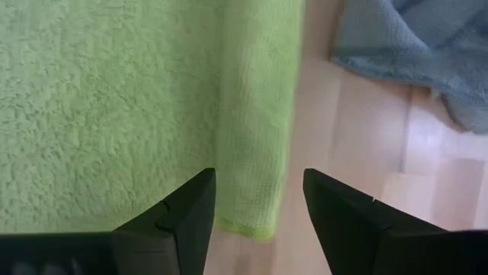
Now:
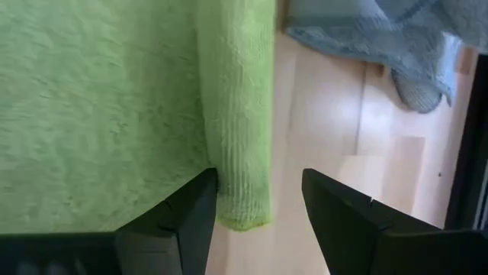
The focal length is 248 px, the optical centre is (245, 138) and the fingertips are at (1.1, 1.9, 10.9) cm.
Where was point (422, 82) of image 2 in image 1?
[475, 103]
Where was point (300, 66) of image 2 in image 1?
[345, 89]
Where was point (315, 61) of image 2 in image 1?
[360, 85]
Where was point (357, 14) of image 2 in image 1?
[395, 44]
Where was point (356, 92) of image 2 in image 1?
[401, 112]
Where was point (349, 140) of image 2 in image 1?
[394, 159]
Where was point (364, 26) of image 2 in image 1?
[403, 54]
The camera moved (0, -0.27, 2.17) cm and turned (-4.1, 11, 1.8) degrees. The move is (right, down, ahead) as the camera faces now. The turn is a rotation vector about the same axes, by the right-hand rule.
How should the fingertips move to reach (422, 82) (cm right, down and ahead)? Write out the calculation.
In image 1: (475, 103)
Lens distortion: small
Corrected for the turn = (475, 103) rotated by (4.1, -11, -1.8) degrees = (400, 85)
Parallax in x = 400 - 422 = -22 px
Pixels from centre = 400 - 245 = 155 px
Depth = (focal length · move right - pixels from centre · move ahead) / parallax = (248 · 0 - 155 · 2.17) / (-22) = (0 - 336.35) / (-22) = -336.35 / (-22) = 15.3 cm
Right of the camera ≈ 11.1 cm
Down from the camera ≈ -3.5 cm
Offset = (right, down, depth) - fingertips = (11.1, -3.5, 15.3) - (1.1, 1.9, 10.9) = (10.0, -5.4, 4.4) cm
If I closed now, would that point be between the fingertips? no
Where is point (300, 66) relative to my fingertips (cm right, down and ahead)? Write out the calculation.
In image 1: (345, 89)
Lens distortion: small
Corrected for the turn = (345, 89) rotated by (4.1, -11, -1.8) degrees = (292, 71)
Parallax in x = 292 - 300 = -8 px, too small to triangulate
Depth by eye ≈ 13.4 cm
Right of the camera = (x - centre x) · depth / focal length = (300 - 245) · 13.4 / 248 = 3.0 cm
Down from the camera = (y - centre y) · depth / focal length = (66 - 138) · 13.4 / 248 = -3.9 cm
Offset = (right, down, depth) - fingertips = (3.0, -3.9, 13.4) - (1.1, 1.9, 10.9) = (1.9, -5.8, 2.5) cm
If I closed now, would that point be between the fingertips? no
